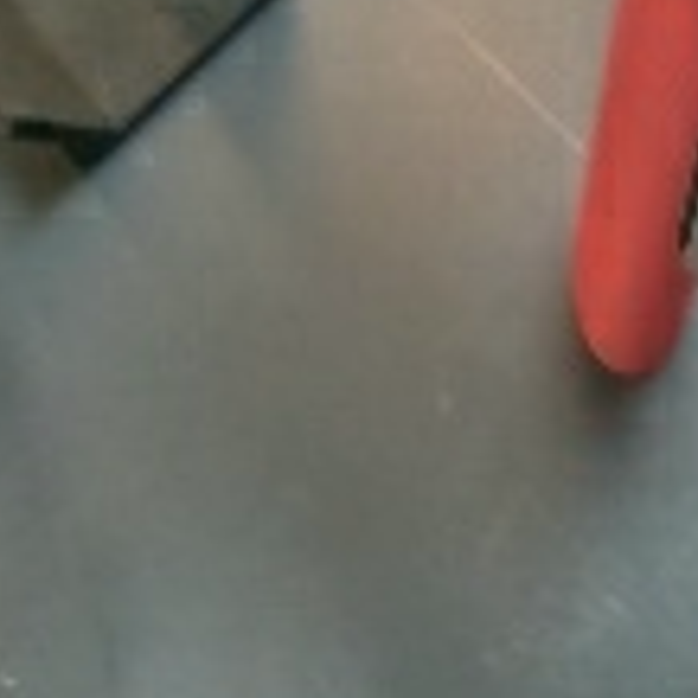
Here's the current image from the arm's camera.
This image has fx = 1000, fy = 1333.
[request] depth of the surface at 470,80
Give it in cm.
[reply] Roughly 31.7cm from the viewpoint.
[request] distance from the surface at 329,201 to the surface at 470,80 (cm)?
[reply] My estimate is 5.6cm.
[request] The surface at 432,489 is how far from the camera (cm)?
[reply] I'd estimate 27.2cm.
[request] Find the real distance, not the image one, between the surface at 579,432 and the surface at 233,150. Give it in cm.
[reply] They're about 12.5cm apart.
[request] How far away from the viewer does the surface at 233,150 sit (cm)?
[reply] Somewhere near 31.4cm.
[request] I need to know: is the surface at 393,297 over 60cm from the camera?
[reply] no
